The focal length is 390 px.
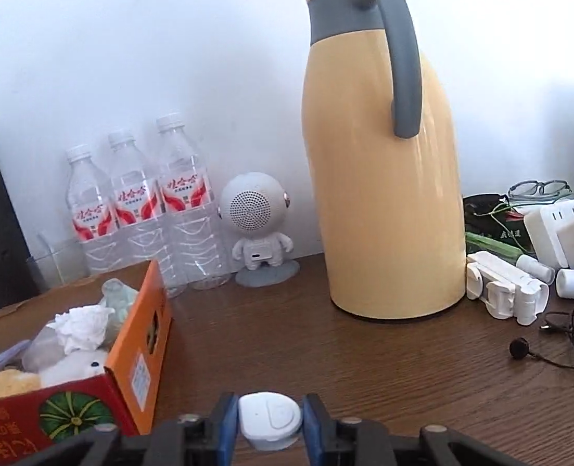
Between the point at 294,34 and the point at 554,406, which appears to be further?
the point at 294,34

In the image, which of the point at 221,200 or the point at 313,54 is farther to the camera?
the point at 221,200

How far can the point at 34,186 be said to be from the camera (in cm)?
47.9

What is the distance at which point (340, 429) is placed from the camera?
0.092 m

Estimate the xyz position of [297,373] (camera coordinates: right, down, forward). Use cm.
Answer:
(0.9, 10.9, 28.7)

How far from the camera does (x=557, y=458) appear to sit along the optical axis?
15.1 centimetres

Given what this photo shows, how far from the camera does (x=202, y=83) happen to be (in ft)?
1.575

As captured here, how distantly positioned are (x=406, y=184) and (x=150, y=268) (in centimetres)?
25.9

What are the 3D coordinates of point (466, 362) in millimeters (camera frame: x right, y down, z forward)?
(136, 91, 256)

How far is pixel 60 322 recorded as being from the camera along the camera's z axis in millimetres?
301

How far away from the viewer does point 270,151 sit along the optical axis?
0.513 metres

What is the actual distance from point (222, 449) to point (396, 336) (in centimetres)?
25.2

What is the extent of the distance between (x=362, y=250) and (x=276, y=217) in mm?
159

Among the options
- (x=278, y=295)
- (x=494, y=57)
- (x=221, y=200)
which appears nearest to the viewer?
(x=278, y=295)

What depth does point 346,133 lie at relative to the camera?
0.307 metres

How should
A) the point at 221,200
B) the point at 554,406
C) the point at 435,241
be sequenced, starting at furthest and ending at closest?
the point at 221,200
the point at 435,241
the point at 554,406

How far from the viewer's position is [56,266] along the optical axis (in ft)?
1.562

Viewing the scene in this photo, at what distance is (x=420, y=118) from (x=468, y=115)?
33.0 centimetres

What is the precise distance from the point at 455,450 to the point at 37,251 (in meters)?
0.597

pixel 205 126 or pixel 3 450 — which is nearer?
pixel 3 450

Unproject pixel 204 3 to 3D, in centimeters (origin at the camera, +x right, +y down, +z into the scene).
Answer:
(-10.4, -31.9, 45.1)

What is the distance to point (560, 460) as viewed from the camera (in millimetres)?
150

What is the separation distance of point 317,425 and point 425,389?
17.4 centimetres
